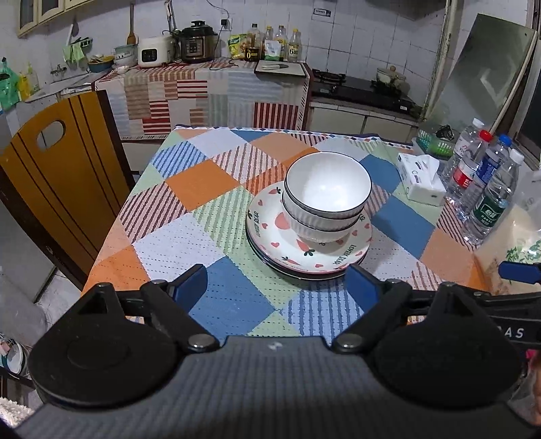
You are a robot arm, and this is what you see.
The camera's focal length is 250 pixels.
Output the position of the tissue pack relative to the camera: x, y, z in cm, axes x right, y down, z forward.
(33.3, -5.0, 48.9)
